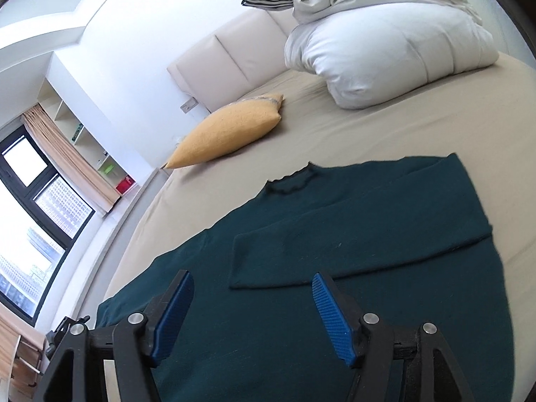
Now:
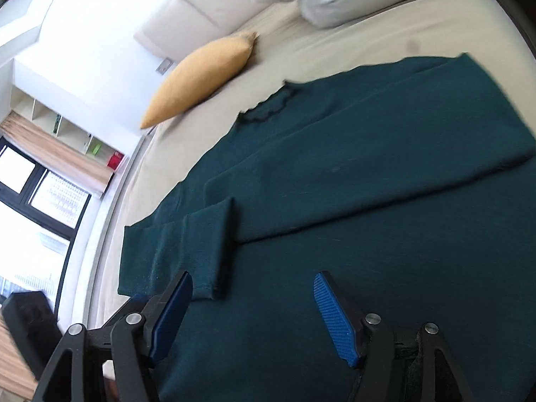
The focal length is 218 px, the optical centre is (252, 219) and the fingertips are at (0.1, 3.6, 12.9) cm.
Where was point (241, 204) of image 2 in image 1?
[264, 258]
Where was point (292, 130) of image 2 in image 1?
[311, 207]
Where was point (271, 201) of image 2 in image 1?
[290, 261]
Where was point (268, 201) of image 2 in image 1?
[288, 261]
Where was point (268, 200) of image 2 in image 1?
[288, 260]
